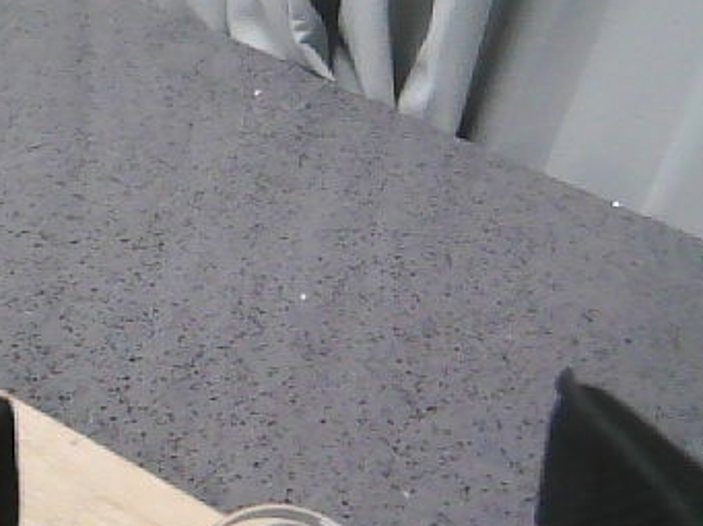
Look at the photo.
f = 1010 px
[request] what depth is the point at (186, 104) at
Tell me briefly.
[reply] The distance between the lens and the point at (186, 104) is 56.9 cm.
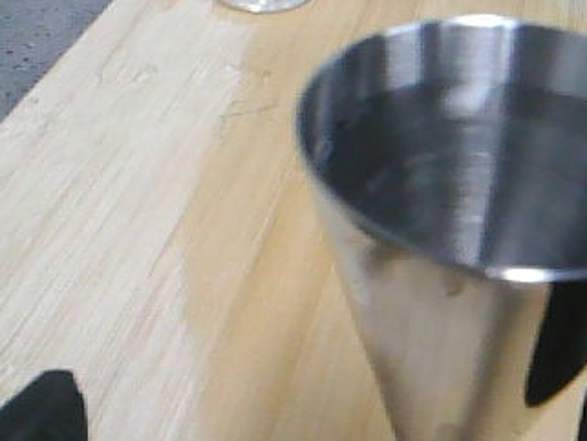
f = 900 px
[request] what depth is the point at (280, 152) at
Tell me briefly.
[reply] The distance between the lens and the point at (280, 152) is 28.5 cm.
